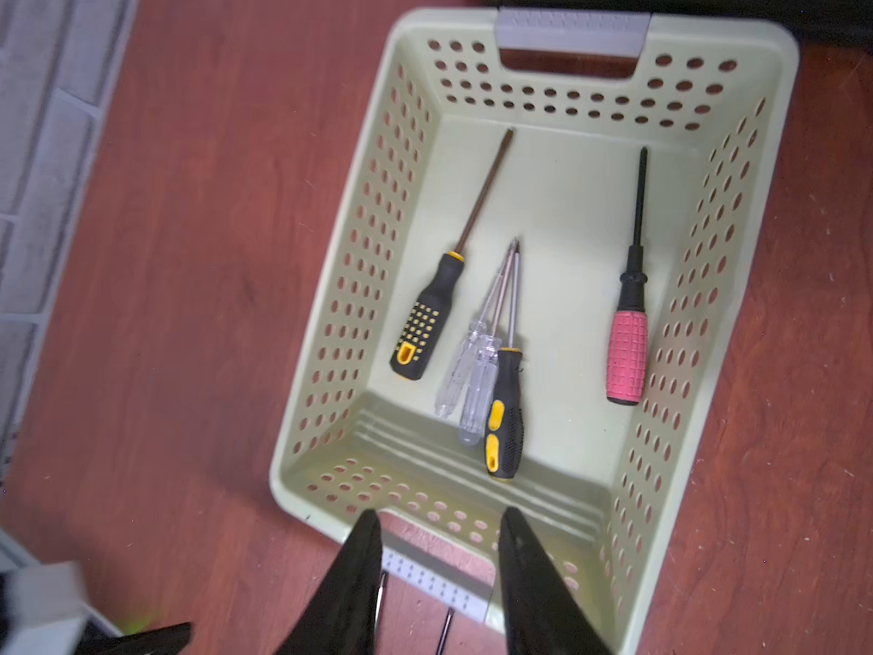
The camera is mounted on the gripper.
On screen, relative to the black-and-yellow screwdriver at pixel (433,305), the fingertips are lower.
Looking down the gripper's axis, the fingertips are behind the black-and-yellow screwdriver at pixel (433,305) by 18.3 cm.
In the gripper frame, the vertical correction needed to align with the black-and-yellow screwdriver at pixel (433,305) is 2.0 cm down.
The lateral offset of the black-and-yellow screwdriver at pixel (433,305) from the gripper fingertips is 1.3 cm left.
